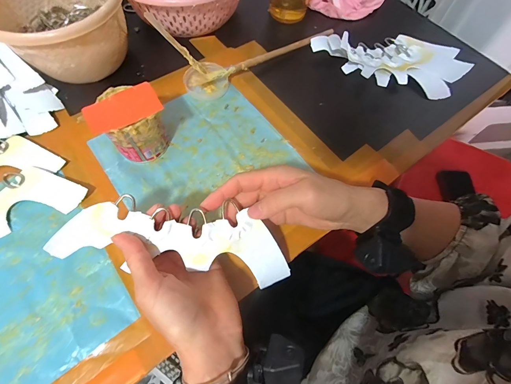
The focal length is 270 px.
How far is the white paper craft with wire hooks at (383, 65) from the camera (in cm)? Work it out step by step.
Opposite edges: (310, 39), (462, 77)
Physical size ≈ 25.5 cm
Size in pixels = √((462 - 310)² + (77 - 39)²) = 157 px
Depth = focal length · physical size / size in pixels = 270 · 25.5 / 157 = 43.9 cm
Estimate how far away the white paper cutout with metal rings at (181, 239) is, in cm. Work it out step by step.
Opposite edges: (50, 237), (290, 273)
Physical size ≈ 23.1 cm
Size in pixels = √((290 - 50)² + (273 - 237)²) = 243 px
Depth = focal length · physical size / size in pixels = 270 · 23.1 / 243 = 25.7 cm
